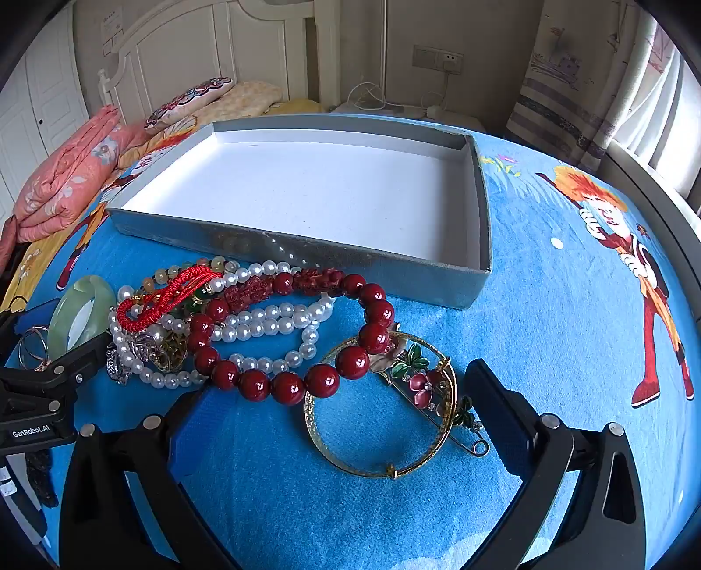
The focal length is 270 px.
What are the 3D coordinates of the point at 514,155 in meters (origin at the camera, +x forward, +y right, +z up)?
(0.257, 0.197, 0.163)

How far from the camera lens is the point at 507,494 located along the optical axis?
0.08m

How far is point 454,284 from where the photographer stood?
0.389 ft

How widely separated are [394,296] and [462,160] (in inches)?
6.49

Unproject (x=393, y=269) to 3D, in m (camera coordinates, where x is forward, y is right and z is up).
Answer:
(0.122, 0.019, 0.009)

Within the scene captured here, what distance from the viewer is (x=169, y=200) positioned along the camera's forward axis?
0.20 m

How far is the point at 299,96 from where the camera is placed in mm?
846

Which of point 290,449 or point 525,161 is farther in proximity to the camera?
point 525,161

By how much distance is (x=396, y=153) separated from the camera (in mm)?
232

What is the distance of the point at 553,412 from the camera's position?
3.82 inches

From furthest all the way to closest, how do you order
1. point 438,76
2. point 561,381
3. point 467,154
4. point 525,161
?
point 438,76, point 525,161, point 467,154, point 561,381

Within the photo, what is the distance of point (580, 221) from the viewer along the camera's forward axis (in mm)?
187

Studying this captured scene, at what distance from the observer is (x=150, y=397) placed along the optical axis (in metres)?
0.10

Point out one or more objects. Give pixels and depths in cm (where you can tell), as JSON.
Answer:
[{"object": "dark red bead bracelet", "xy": [306, 381]}, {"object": "red cord", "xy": [166, 293]}, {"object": "gold hoop brooch", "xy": [386, 420]}, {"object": "box", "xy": [306, 252], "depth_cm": 12.8}]

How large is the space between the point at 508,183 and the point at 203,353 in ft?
0.89

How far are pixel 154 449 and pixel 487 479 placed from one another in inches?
4.82

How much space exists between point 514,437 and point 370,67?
41.94 inches
